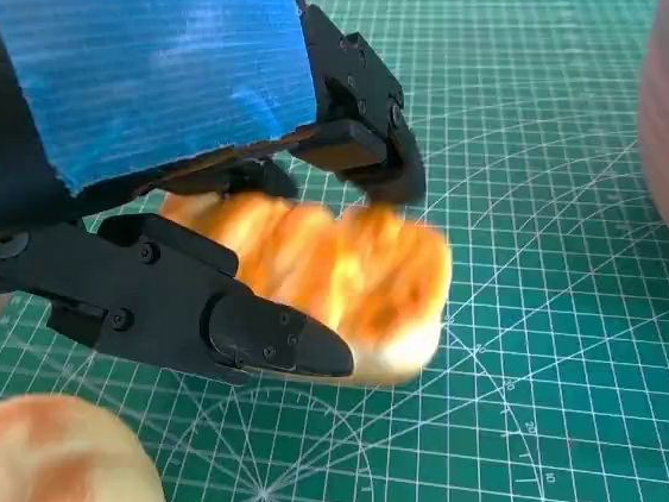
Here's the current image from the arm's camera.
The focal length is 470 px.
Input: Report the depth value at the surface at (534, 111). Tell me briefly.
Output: Along the camera's viewing axis, the surface at (534, 111) is 25.8 centimeters out.
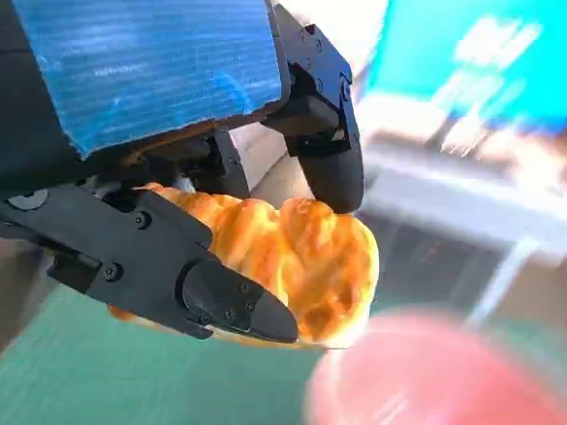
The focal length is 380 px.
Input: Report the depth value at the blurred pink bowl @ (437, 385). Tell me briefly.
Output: Along the camera's viewing axis, the blurred pink bowl @ (437, 385) is 30.8 centimeters out.
